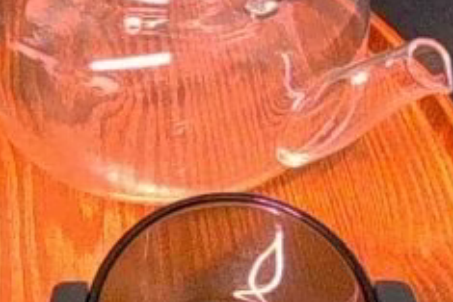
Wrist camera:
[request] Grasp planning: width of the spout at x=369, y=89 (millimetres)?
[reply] 18
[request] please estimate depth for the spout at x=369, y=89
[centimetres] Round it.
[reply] 21
